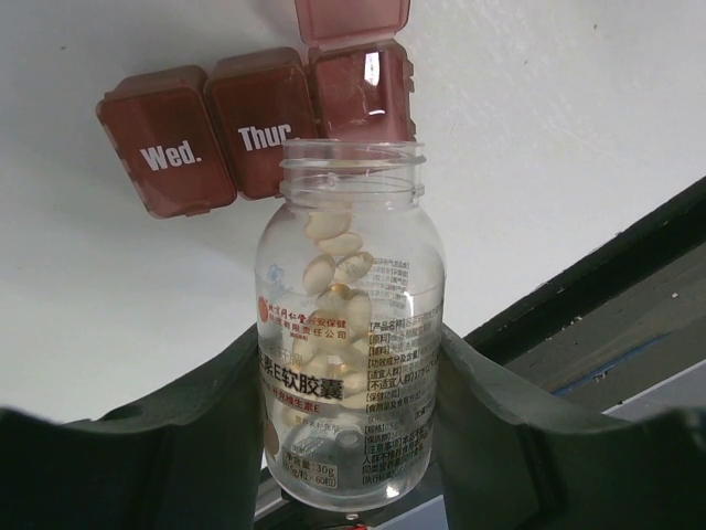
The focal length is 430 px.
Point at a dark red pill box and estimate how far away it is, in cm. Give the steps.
Position in the image: (152, 116)
Opposite edges: (146, 74), (182, 214)
Size in pixels = √((182 − 146)² + (214 − 74)²) = 145 px
Physical size ≈ 4.0 cm
Distance = focal length × physical size / size in pixels = 430 × 4.0 / 145 = 11.9 cm
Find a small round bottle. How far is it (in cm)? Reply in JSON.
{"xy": [351, 269], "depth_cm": 9.6}
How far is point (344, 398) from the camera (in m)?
0.101
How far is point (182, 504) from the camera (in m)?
0.068
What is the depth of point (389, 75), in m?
0.121
